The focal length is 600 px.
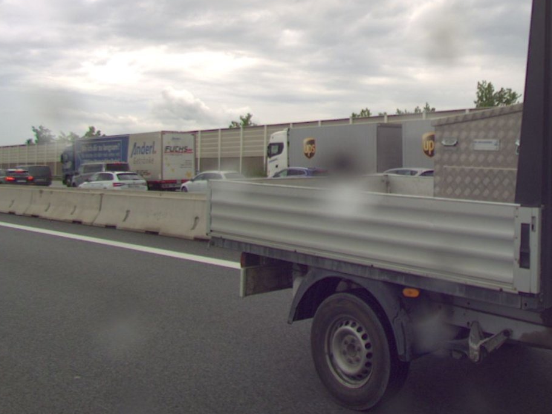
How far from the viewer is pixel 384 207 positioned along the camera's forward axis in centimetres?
344

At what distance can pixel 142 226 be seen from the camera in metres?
14.2

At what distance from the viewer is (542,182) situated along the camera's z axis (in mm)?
2662

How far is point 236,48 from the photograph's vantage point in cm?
431

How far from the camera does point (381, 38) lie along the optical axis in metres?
3.57

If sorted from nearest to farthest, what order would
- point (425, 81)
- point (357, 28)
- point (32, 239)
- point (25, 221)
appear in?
point (425, 81) < point (357, 28) < point (32, 239) < point (25, 221)

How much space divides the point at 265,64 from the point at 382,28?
1.23m

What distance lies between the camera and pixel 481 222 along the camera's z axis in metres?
2.90

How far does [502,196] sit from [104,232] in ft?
43.4

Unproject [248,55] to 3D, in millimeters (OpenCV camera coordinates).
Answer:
(-203, -1113, 4599)

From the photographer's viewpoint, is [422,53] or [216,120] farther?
[216,120]

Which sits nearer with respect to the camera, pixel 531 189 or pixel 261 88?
pixel 531 189

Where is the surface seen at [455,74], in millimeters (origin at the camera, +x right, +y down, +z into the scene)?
(973, -698, 3146)

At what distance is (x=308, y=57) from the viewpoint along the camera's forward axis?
4009 mm

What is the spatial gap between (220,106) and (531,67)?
2.33 metres

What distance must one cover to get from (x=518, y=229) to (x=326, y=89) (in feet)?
5.19

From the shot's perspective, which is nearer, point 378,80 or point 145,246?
point 378,80

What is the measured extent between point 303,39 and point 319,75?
0.89 ft

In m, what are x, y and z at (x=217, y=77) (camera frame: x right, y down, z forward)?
(-0.42, -0.92, 4.52)

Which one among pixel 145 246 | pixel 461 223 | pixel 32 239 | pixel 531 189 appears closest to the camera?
pixel 531 189

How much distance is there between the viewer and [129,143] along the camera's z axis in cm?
4503

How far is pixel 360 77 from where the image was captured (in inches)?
143

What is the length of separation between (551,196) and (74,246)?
11.2 m
